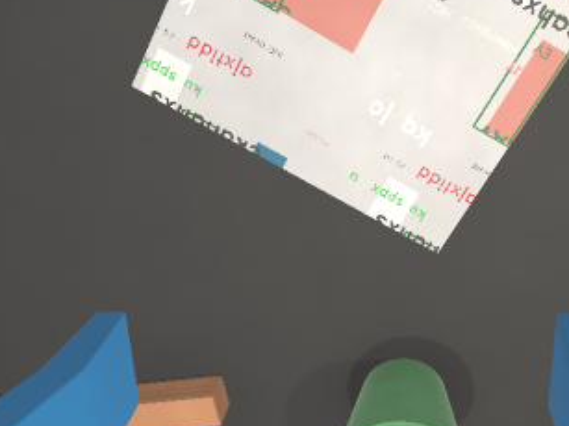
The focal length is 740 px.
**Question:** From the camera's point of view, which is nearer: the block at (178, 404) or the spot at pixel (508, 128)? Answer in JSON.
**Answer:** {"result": "spot at pixel (508, 128)"}

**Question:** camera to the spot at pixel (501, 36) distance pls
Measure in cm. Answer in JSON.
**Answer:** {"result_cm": 40.1}

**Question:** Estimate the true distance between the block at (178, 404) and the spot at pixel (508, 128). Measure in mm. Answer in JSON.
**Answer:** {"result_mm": 278}

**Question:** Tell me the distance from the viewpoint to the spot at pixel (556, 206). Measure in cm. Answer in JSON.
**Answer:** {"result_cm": 43.0}

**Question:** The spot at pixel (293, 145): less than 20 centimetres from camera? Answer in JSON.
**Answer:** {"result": false}

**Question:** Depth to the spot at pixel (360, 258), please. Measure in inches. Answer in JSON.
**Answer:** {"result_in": 18.3}

